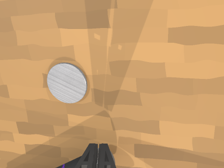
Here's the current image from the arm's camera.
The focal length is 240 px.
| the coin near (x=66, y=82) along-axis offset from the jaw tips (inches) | 0.8 |
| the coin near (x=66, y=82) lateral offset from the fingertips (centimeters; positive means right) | -1.9 |
